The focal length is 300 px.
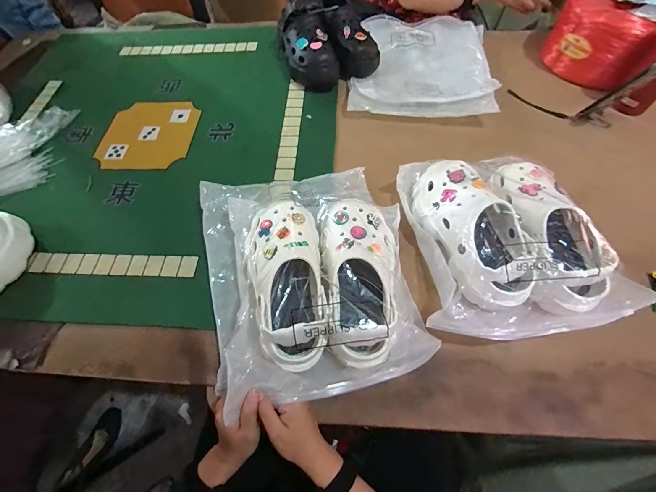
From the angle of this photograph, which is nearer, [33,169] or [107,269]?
[107,269]

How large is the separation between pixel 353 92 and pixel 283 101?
0.163 meters

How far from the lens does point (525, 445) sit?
0.590 metres

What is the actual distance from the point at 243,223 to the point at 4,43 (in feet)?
3.415

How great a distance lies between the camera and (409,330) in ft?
1.405

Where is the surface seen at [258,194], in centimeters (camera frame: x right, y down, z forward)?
(-12.7, -9.4, 55.1)

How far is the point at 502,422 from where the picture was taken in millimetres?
409

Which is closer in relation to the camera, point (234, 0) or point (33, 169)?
point (33, 169)

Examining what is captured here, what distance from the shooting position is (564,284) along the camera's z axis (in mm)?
416

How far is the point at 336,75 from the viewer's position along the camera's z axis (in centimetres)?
69.7

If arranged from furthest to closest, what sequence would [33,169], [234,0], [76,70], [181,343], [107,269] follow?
[234,0] → [76,70] → [33,169] → [107,269] → [181,343]

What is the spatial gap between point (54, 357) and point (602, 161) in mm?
1010

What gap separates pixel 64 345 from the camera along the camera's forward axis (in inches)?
18.23

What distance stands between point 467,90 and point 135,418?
1.340 meters

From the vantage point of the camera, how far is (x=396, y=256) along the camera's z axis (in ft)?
1.543

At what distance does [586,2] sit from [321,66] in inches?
22.71

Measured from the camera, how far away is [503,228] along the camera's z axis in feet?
1.547

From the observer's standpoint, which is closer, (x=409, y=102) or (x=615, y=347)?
(x=615, y=347)

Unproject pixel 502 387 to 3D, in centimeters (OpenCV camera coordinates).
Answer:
(24.9, 20.1, 42.8)

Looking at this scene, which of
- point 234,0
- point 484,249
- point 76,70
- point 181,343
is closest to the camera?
point 484,249

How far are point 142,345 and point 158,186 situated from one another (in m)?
0.322

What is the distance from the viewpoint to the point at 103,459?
901 mm

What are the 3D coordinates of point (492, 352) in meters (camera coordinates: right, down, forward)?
(0.246, 0.160, 0.449)
